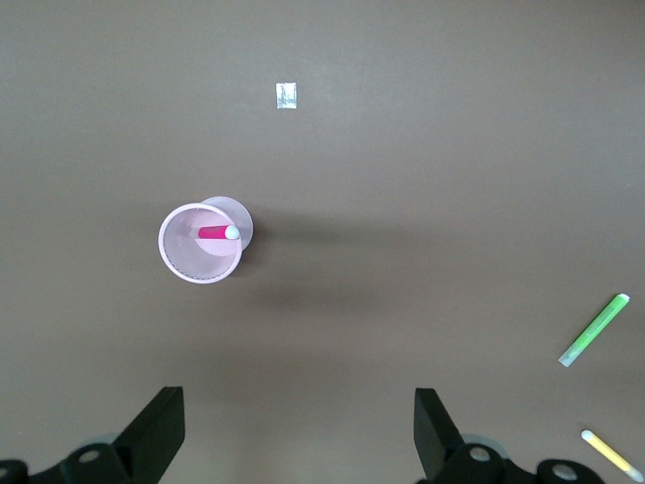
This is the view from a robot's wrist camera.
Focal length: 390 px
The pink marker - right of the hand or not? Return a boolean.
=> false
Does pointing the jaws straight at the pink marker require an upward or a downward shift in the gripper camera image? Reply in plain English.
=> In the wrist camera frame, the gripper points at the pink marker by going up.
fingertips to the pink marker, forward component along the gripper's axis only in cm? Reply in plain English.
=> The axial distance from the jaws to the pink marker is 26.1 cm.
